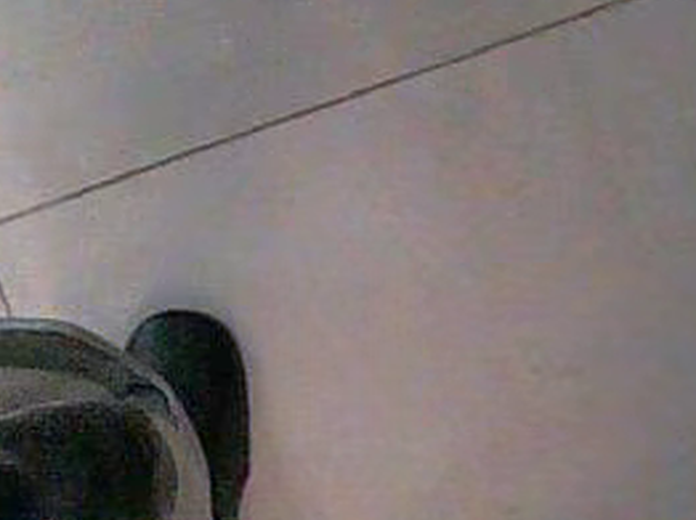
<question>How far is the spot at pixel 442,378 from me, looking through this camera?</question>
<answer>The camera is 0.612 meters from the spot at pixel 442,378.</answer>
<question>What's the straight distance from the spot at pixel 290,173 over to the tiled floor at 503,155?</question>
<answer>That's roughly 0.120 meters.</answer>
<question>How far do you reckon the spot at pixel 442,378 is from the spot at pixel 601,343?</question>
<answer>The distance is about 0.095 meters.</answer>
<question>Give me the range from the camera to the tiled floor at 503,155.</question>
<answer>Roughly 0.613 meters from the viewpoint.</answer>
